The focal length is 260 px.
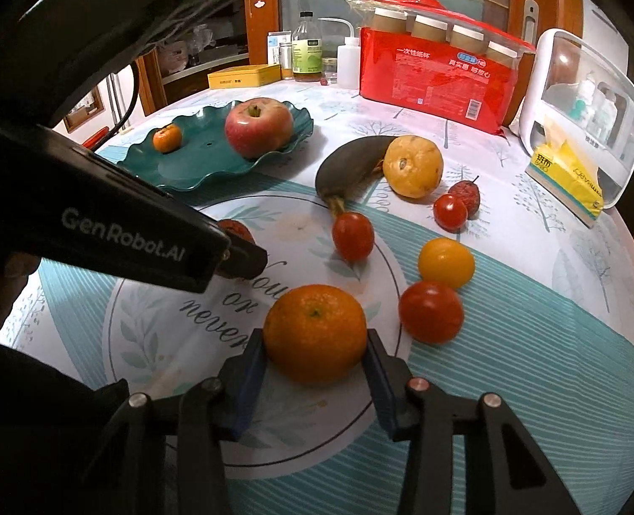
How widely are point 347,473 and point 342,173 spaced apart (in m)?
0.193

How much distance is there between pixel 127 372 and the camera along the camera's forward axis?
110mm

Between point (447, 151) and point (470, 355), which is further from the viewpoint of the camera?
point (447, 151)

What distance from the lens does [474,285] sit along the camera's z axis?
0.151 m

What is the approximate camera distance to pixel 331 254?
0.551 feet

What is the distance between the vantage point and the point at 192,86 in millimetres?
1132

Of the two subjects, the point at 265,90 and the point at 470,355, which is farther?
the point at 265,90

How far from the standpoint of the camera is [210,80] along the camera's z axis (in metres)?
0.537

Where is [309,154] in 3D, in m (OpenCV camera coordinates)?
(-0.008, -0.108, 0.256)

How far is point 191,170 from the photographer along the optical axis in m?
0.236

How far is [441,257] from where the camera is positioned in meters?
0.135

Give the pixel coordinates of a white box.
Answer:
(582, 113)

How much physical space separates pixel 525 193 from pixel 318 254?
0.281 meters

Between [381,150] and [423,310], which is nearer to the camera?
[423,310]

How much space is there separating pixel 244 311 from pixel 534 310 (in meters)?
0.202

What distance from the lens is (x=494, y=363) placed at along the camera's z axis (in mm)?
116

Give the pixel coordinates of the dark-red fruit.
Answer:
(235,227)

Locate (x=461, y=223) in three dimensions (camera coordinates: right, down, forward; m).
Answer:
(0.110, -0.027, 0.172)

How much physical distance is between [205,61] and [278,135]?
159.0 centimetres
